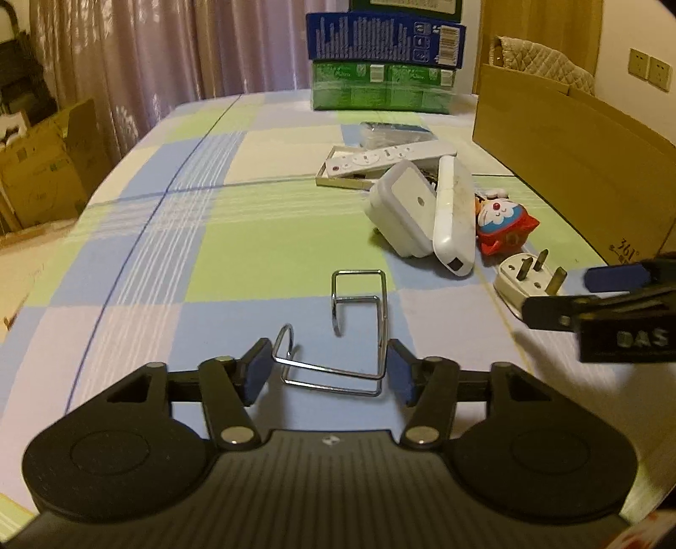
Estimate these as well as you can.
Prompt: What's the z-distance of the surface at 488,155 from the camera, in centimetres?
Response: About 39.0 centimetres.

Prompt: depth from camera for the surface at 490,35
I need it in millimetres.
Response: About 560 millimetres.

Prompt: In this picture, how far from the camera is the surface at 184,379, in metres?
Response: About 0.089 metres.

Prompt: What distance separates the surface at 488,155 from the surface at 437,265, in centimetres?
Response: About 26.9 centimetres.

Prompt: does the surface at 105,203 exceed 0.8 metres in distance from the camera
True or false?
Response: False.

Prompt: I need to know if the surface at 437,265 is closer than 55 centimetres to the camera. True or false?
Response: True.

